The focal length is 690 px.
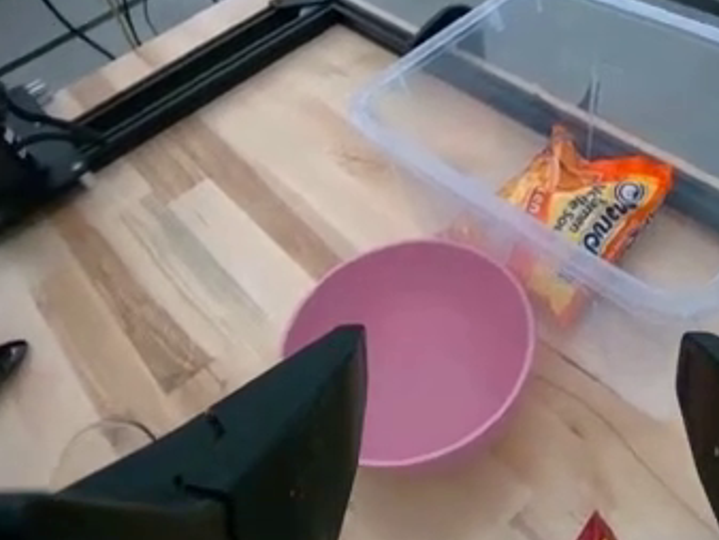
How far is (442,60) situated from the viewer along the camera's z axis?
45.4 cm

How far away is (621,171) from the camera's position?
0.47m

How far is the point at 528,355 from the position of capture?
37.0 centimetres

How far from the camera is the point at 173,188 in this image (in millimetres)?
667

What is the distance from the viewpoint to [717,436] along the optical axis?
0.288 ft

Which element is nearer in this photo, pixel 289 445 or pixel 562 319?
pixel 289 445

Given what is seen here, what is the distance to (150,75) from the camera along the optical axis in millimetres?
784

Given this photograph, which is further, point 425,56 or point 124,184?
point 124,184

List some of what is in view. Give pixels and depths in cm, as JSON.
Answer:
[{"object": "orange snack bag", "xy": [585, 208], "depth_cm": 46.0}, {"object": "pink bowl", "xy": [414, 348], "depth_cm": 46.3}]

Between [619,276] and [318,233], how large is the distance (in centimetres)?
32.1

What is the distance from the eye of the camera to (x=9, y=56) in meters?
3.04

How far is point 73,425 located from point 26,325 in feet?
0.40

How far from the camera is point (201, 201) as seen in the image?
0.65 meters

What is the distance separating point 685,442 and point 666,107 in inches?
8.69

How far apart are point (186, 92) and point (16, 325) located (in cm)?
28.3

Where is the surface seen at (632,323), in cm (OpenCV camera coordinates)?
(14.1, 2.8, 34.5)

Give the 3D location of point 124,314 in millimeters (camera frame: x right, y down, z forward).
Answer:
(-181, 34, 581)

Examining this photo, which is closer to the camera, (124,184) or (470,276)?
(470,276)
